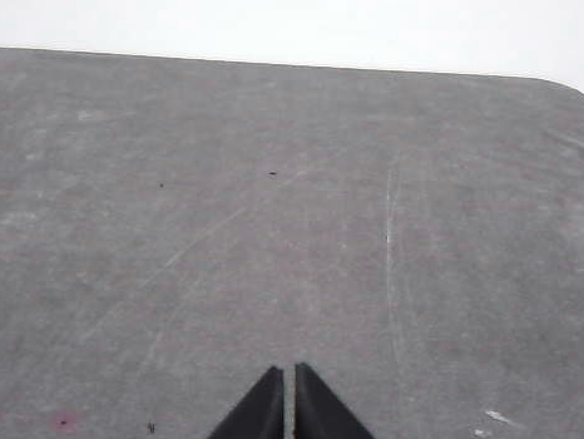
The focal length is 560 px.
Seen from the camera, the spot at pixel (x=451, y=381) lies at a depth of 27.5 centimetres.
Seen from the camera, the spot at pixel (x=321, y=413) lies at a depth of 9.8 centimetres.
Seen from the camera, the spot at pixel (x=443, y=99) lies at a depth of 62.8 centimetres.
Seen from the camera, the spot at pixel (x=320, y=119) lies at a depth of 55.5 centimetres.
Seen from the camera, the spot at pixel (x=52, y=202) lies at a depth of 38.7 centimetres.
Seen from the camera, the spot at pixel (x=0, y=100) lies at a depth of 53.1 centimetres.
